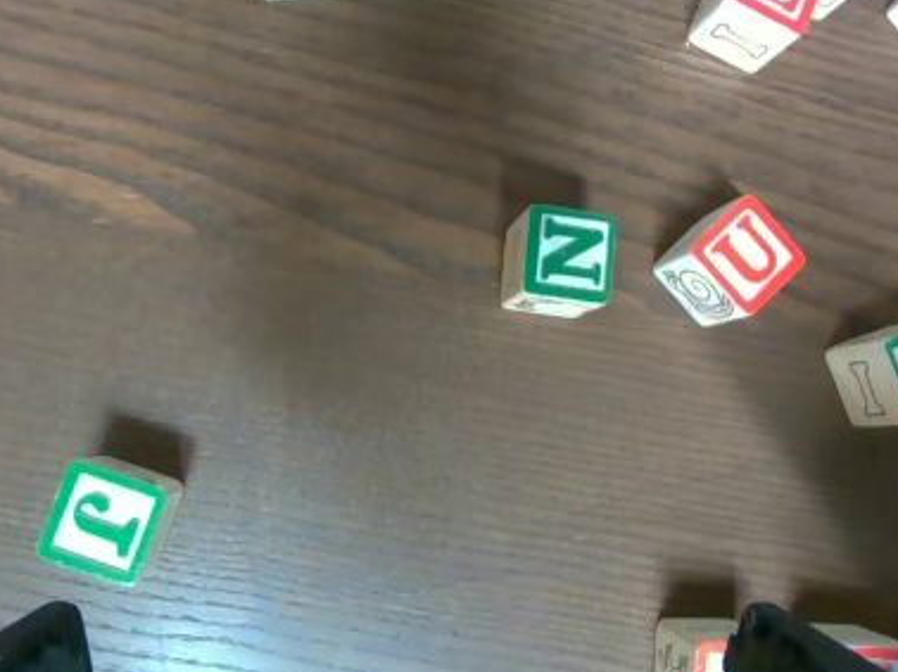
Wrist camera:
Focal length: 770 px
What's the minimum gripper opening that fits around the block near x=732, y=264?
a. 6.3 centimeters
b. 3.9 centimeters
b. 3.9 centimeters
